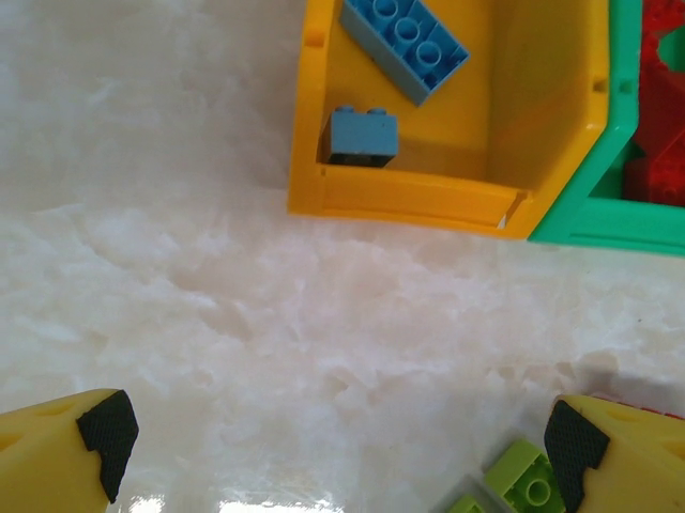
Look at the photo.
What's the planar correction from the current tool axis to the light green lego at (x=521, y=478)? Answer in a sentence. In the tool frame, pointing the fingers straight at the light green lego at (x=521, y=478) calls for a shift of 9.4 centimeters right and 12.2 centimeters down.
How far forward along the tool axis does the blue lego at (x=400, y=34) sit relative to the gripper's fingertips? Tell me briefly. Roughly 18.0 centimeters.
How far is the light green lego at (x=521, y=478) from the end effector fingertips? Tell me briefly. Around 17.1 centimeters to the light green lego at (x=521, y=478).
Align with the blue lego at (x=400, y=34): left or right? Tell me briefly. Should be right.
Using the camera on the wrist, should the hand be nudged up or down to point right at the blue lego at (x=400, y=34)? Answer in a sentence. Shift up.
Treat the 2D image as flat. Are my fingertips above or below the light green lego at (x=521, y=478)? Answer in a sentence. The fingertips appear above the light green lego at (x=521, y=478) in the 2D image.
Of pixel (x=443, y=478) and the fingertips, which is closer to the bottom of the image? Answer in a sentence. Pixel (x=443, y=478) is nearer the bottom of the image than the fingertips.
